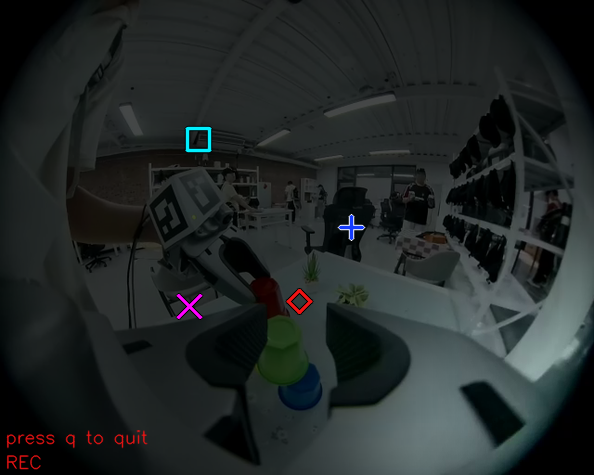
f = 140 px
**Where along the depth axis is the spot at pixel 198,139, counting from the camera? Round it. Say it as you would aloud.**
one hundred four inches

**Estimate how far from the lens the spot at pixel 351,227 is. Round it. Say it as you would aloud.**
forty-six inches

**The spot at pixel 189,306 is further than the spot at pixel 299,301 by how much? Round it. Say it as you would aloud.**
twenty-nine inches

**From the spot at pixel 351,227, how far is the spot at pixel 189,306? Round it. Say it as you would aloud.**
seventy inches

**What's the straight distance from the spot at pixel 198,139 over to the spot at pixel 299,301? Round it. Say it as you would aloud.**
one hundred sixty-seven inches

